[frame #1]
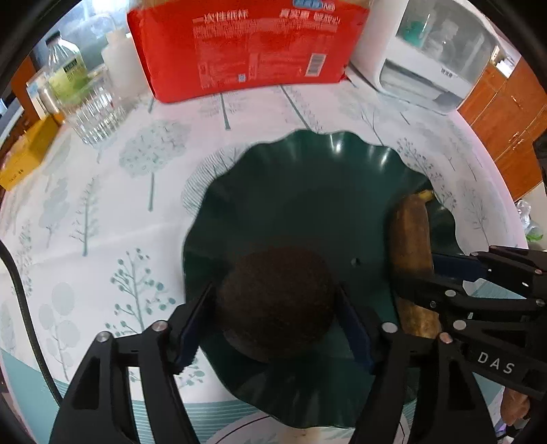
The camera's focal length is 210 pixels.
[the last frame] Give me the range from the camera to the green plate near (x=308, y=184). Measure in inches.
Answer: It's 6.7 inches away.
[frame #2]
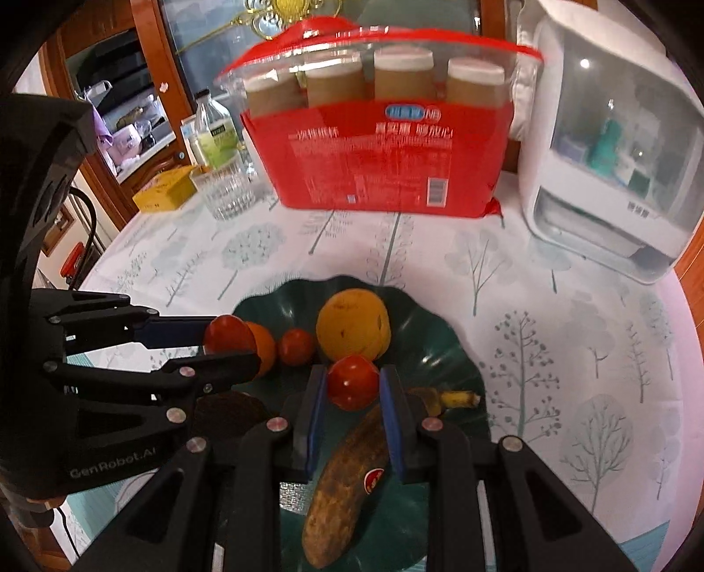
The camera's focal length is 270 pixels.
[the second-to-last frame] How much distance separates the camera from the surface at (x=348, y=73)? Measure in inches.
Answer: Approximately 11.1 inches.
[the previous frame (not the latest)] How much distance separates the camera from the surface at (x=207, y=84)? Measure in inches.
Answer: Estimated at 8.1 inches.
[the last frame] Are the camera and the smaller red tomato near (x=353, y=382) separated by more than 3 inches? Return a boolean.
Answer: True
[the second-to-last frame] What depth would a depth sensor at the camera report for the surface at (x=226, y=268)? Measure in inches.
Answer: 5.3 inches or so.
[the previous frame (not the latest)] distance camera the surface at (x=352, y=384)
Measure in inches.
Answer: 4.6 inches from the camera.
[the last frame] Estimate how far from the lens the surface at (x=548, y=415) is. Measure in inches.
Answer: Around 6.3 inches.
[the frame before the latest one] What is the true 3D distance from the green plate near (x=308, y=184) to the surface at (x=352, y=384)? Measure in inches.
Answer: Around 6.4 inches.
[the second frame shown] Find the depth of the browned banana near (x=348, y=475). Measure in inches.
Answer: It's about 5.2 inches away.
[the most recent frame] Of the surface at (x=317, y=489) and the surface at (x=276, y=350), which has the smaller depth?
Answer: The closer one is the surface at (x=317, y=489).
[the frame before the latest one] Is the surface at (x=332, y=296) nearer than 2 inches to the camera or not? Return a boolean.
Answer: False
